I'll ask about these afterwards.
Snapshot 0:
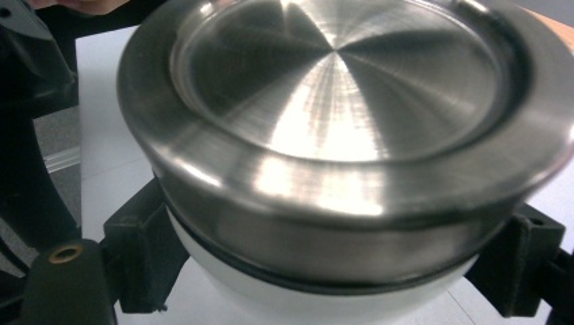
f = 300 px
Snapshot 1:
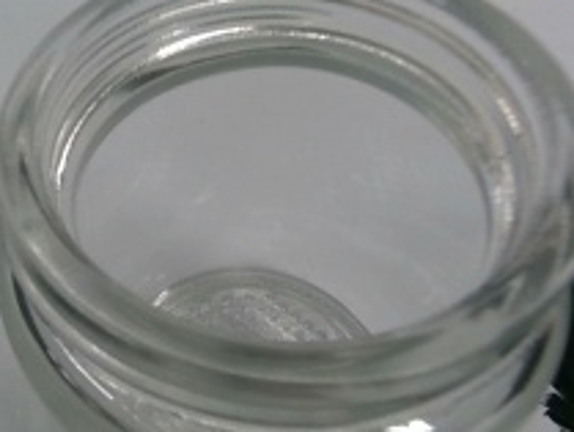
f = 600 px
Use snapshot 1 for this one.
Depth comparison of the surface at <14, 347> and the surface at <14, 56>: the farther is the surface at <14, 56>.
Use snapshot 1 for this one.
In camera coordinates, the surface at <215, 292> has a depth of 16.6 centimetres.
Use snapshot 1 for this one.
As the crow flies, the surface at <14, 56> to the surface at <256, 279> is 12.9 centimetres.
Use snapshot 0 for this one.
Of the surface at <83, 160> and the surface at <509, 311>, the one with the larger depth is the surface at <83, 160>.
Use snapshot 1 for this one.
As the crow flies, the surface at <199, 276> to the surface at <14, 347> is 5.3 centimetres.
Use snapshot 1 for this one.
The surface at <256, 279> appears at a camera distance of 17.0 centimetres.
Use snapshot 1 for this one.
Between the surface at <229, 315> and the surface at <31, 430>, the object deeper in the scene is the surface at <229, 315>.
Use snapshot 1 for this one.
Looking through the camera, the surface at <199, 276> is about 16.9 centimetres away.
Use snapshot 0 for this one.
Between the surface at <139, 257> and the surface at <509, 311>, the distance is 8.9 centimetres.
